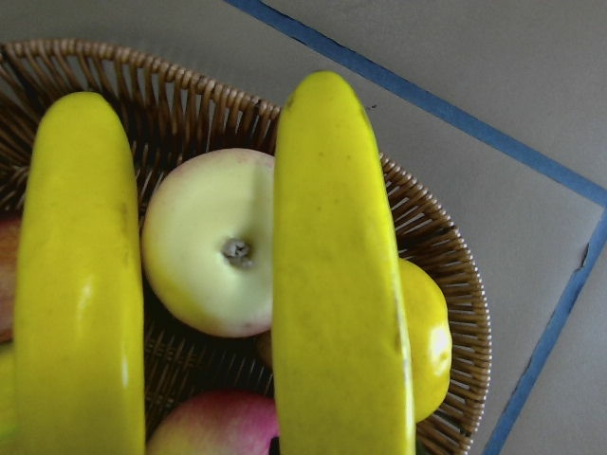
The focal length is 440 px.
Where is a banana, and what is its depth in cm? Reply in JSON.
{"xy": [340, 338], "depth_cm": 10.6}
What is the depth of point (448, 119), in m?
0.249
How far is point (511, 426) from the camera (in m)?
0.266
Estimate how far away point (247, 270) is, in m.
0.164
